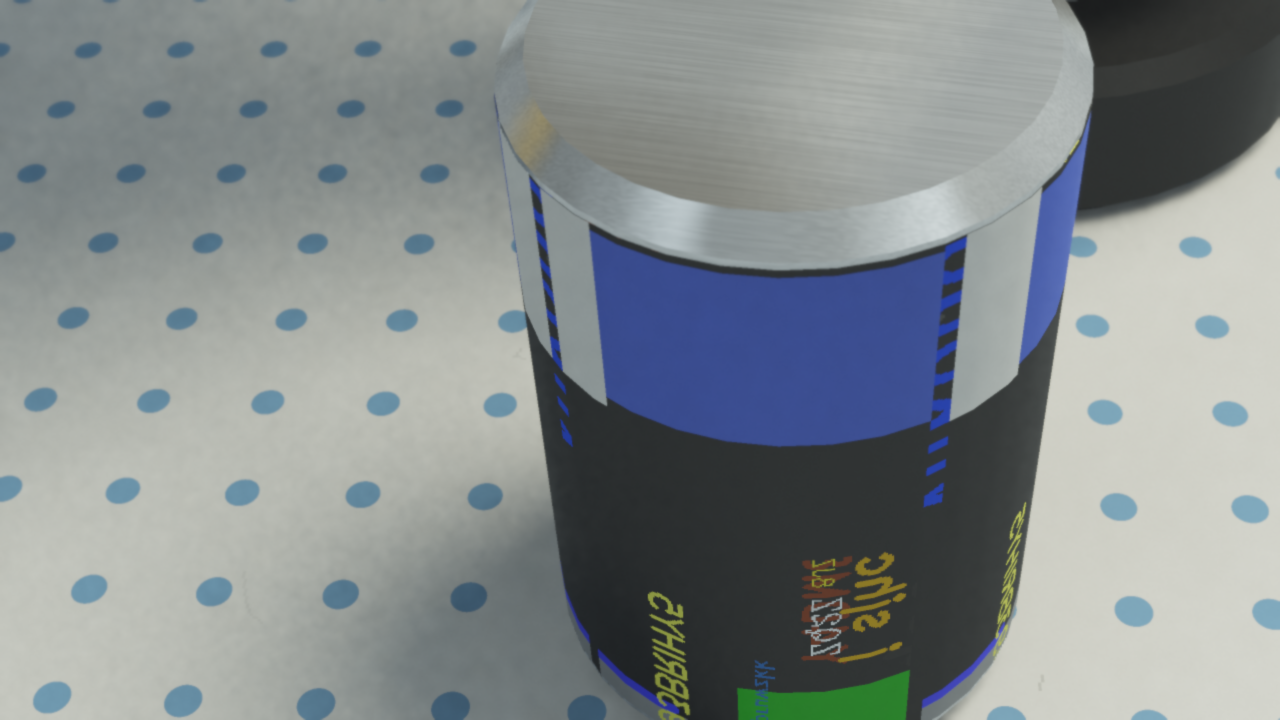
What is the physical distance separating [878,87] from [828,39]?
0.037ft

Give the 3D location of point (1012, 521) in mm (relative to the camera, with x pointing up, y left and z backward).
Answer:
(-23, -53, -260)

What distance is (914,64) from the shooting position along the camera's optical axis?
220 mm

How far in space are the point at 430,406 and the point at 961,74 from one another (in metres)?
0.15

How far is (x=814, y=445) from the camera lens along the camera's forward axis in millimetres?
224

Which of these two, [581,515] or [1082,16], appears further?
[1082,16]

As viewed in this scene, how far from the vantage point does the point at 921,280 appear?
20.8 centimetres

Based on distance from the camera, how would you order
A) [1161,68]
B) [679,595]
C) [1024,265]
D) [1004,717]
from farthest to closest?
[1161,68], [1004,717], [679,595], [1024,265]

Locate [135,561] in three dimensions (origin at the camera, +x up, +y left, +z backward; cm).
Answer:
(-3.5, 8.7, -31.5)

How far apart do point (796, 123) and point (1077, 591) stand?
0.12 meters

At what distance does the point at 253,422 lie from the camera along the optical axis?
336 millimetres

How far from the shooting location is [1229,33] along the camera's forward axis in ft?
1.13

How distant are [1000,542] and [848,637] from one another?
1.03 inches

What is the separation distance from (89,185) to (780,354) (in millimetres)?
221

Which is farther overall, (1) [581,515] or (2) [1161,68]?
(2) [1161,68]

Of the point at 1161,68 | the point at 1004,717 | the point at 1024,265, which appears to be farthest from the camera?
the point at 1161,68

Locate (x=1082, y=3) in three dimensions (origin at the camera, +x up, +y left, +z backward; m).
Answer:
(0.068, -0.085, -0.352)

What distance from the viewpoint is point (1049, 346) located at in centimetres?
24.1

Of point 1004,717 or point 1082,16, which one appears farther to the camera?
point 1082,16

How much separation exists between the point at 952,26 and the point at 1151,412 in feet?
0.41

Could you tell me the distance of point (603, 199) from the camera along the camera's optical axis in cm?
20.9

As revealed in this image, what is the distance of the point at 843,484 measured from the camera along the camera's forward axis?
0.23m

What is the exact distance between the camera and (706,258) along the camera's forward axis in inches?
8.06
